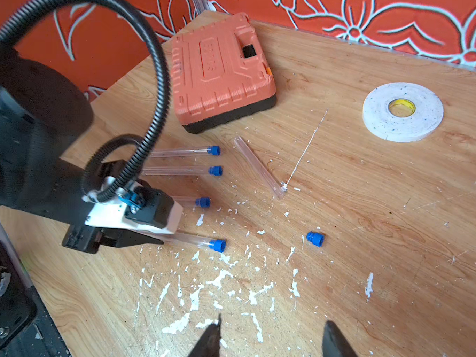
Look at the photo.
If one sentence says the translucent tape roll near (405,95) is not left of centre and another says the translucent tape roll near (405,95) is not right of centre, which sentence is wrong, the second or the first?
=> the second
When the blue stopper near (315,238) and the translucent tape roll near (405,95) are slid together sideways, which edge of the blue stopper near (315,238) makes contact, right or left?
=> right
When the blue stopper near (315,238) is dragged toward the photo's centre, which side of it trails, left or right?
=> right
